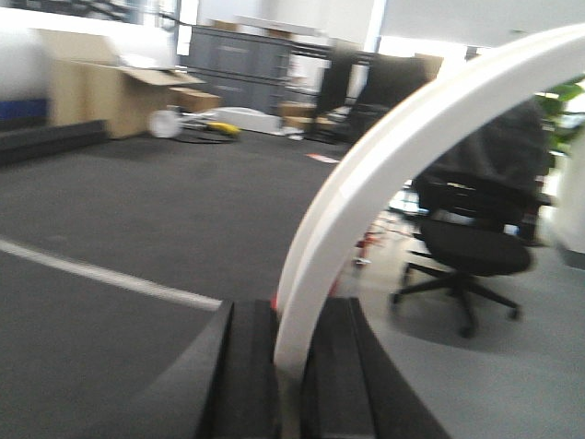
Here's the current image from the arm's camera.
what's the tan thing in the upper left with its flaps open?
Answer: a cardboard box
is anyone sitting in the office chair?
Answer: no, the chair is empty.
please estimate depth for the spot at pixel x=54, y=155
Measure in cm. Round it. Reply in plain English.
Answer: As far as I can tell, the spot at pixel x=54, y=155 is 132 cm from the camera.
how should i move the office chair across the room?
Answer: roll it on its wheels
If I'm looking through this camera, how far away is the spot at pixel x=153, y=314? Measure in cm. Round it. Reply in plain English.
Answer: Seen from the camera, the spot at pixel x=153, y=314 lies at a depth of 67 cm.
